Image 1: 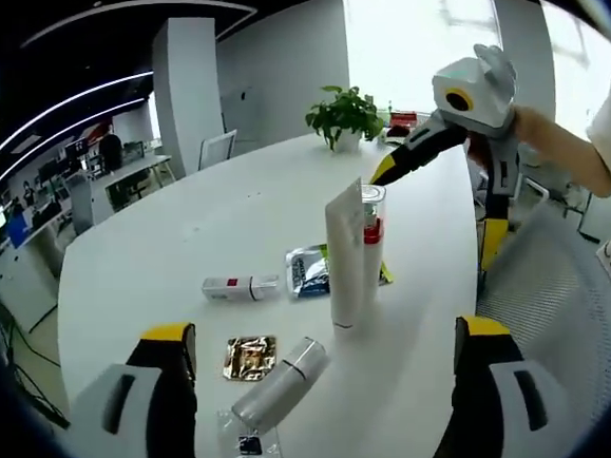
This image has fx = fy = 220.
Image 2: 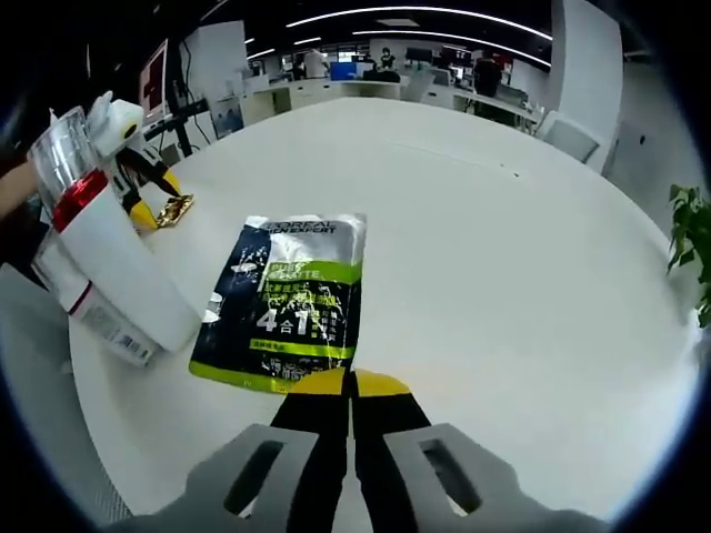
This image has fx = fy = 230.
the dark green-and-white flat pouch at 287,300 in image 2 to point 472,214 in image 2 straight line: 0.2 m.
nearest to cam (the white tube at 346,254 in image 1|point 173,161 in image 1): The white tube at 346,254 in image 1.
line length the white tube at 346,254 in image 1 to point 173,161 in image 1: 3.0 m.
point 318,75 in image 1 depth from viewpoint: 2.2 m.
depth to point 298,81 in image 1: 2.4 m.
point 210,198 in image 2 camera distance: 0.3 m.
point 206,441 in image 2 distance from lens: 0.1 m.
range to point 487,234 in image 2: 0.2 m.
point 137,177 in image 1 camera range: 2.4 m.
